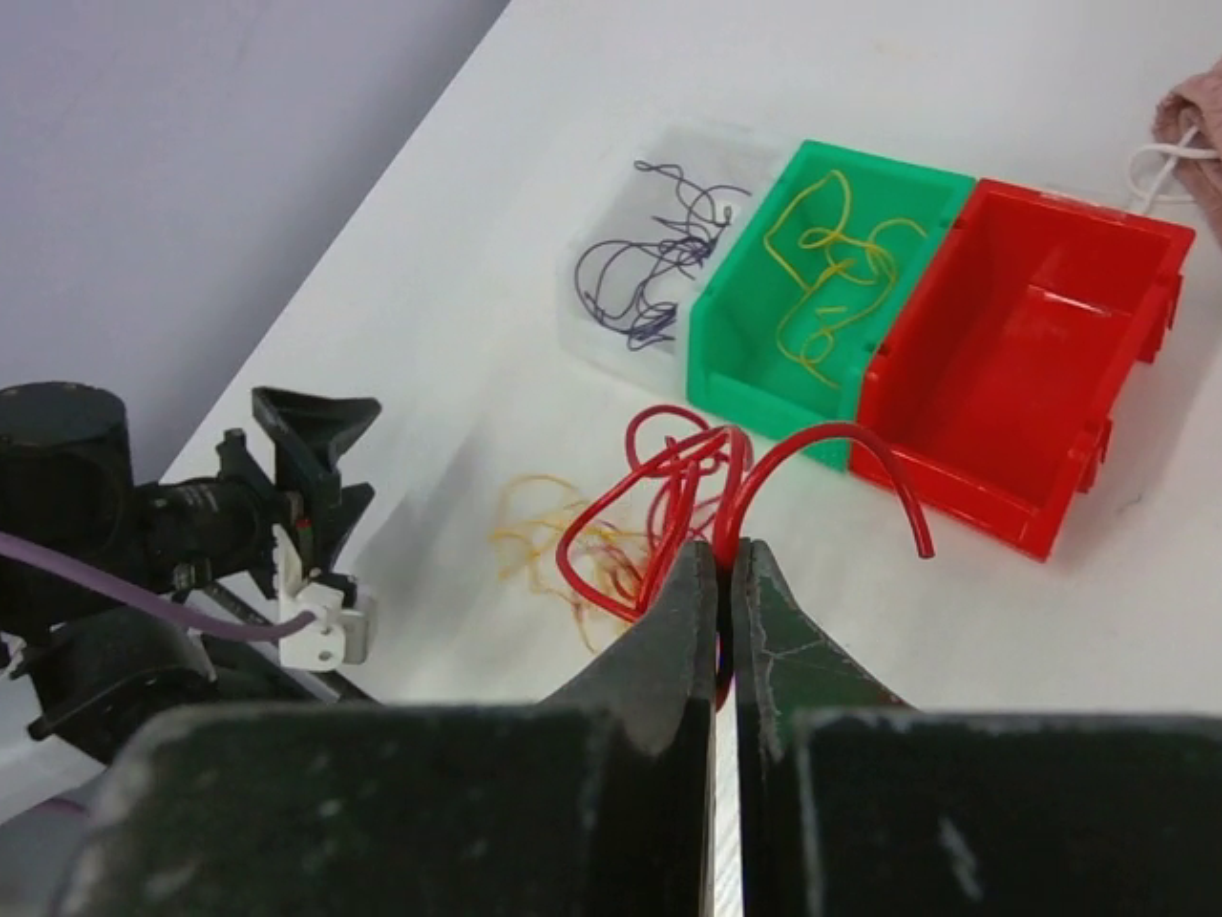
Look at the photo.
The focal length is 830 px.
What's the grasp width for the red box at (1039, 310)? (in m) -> 0.117 metres.
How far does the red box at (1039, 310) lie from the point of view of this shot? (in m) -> 0.508 metres.
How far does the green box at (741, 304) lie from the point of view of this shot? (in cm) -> 52.5 centimetres.
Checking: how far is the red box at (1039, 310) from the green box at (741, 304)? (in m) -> 0.185 metres.
